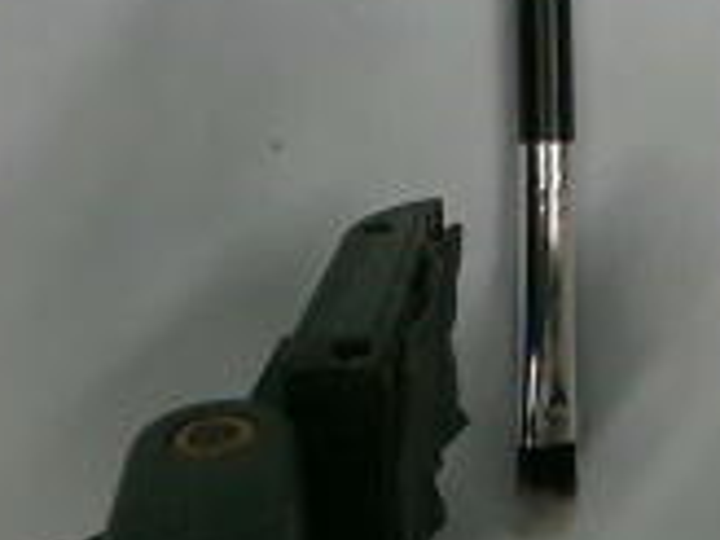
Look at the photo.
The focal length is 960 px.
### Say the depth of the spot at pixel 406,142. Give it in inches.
The depth is 5.2 in.

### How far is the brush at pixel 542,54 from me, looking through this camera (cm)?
12.6 cm, roughly.

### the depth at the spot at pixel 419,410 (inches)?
I'd estimate 3.4 in.

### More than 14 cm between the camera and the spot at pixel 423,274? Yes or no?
No

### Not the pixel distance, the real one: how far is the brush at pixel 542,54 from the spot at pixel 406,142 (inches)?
Around 0.9 in, point to point.

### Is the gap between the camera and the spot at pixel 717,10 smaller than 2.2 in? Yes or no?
No

